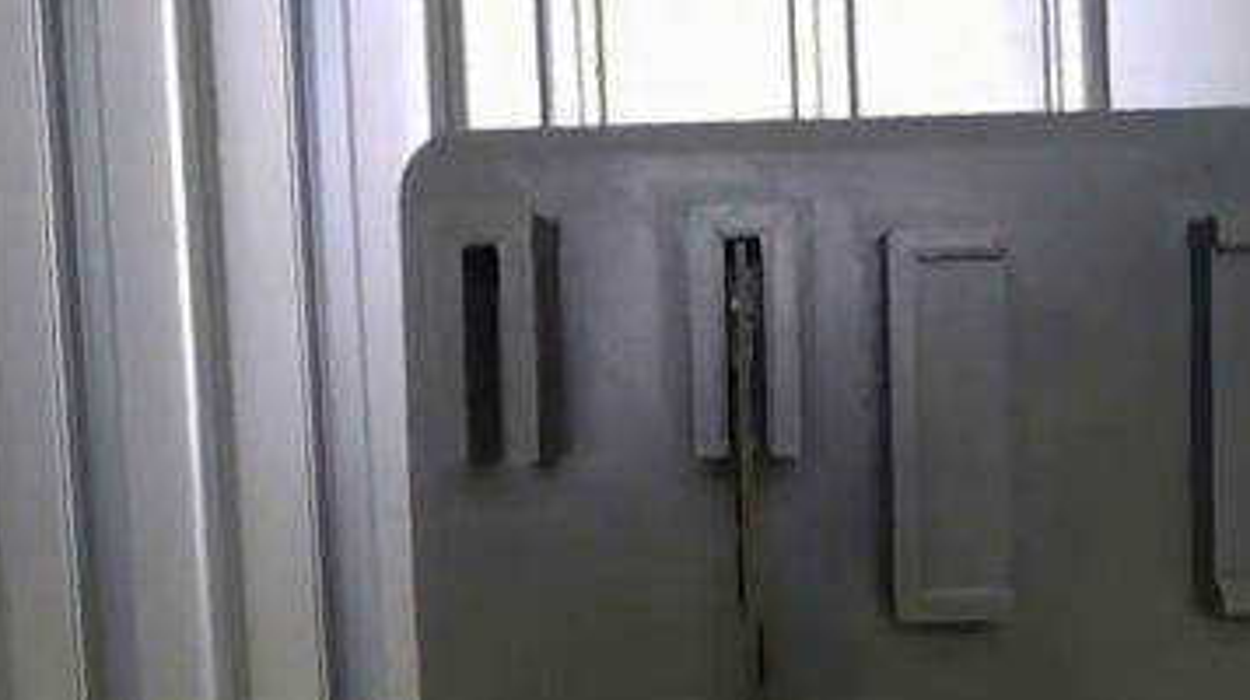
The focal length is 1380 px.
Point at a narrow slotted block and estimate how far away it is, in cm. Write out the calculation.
Pixel: (954, 379)
Edge pixels: (950, 229), (950, 621)
Apparent size = 621 - 229 = 392 px
Real size ≈ 5.7 cm
Distance from the camera = focal length × real size / apparent size = 1380 × 5.7 / 392 = 20.1 cm
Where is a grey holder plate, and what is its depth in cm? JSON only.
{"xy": [1164, 575], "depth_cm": 21.0}
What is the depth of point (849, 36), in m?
0.217
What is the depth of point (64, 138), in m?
0.221
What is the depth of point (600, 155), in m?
0.210
